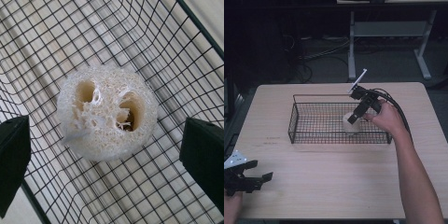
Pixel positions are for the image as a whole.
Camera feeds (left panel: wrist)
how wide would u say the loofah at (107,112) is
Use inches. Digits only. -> 2.3
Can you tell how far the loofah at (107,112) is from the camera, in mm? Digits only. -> 120
